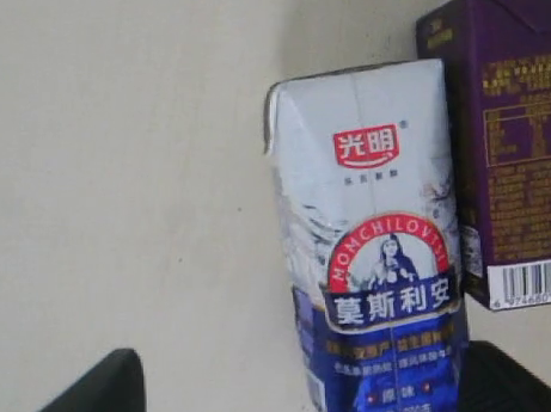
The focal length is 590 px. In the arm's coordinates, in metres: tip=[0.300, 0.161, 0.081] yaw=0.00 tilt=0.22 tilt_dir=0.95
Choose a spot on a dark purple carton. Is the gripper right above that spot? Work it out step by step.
Dark purple carton: pixel (512, 40)
Going straight down, the gripper lands at: (265, 276)
Offset right in the picture ~ 0.057 m
Offset up in the picture ~ 0.075 m
Picture right, in the arm's axes = (cos(yaw), sin(yaw)) = (cos(0.00), sin(0.00)) = (1.000, 0.000)
Picture up, in the arm's axes = (-sin(yaw), cos(yaw)) = (0.000, 1.000)
Move = offset right * picture right + offset up * picture up = 0.057 * (1.000, 0.000) + 0.075 * (0.000, 1.000) = (0.057, 0.075) m
New position = tip + move = (0.300, 0.161) + (0.057, 0.075) = (0.357, 0.236) m
Length of the move = sqrt(0.057**2 + 0.075**2) = 0.094 m
Lined up (within 0.02 m)? 0.094 >= 0.02, so no
